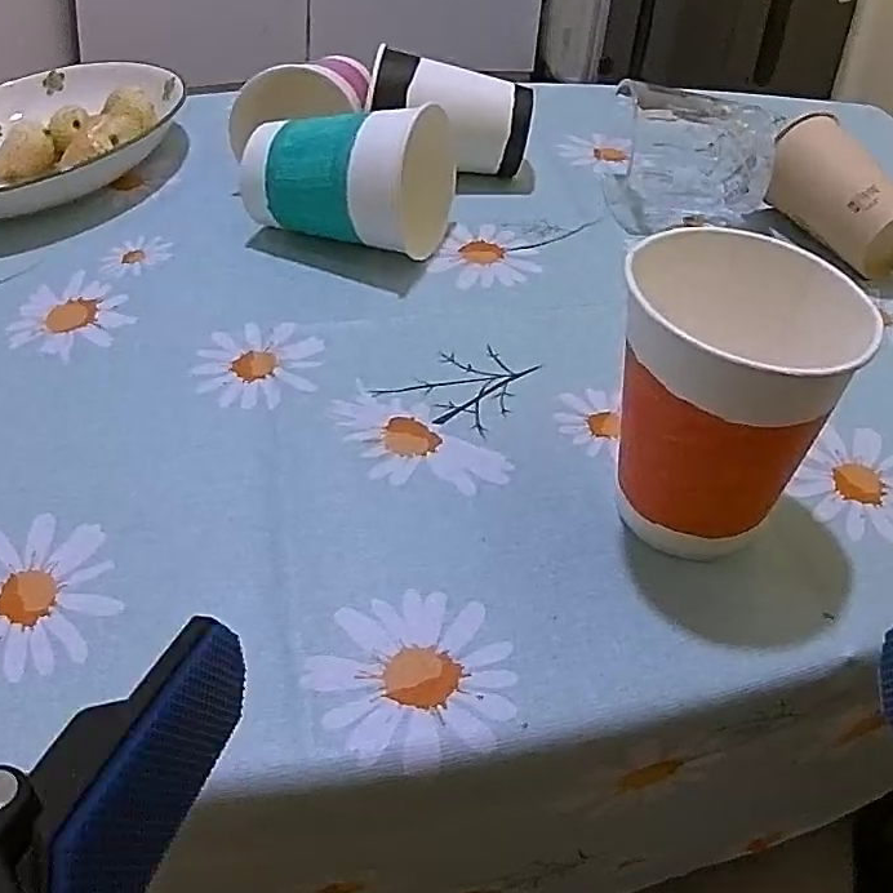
- Leaving out the nearer of the tan cup at (831, 183) and the orange-banded paper cup at (709, 429) to the camera, is the orange-banded paper cup at (709, 429) the one left?
- no
- In a top-to-bottom list of what's in the photo, would the orange-banded paper cup at (709, 429) be placed ahead of the tan cup at (831, 183)?
- no
- If this photo were flipped upside down, would the orange-banded paper cup at (709, 429) appear above the tan cup at (831, 183)?
- yes
- If you were aiming the camera, would you swing it left or right to put the tan cup at (831, 183) dead centre?
- right
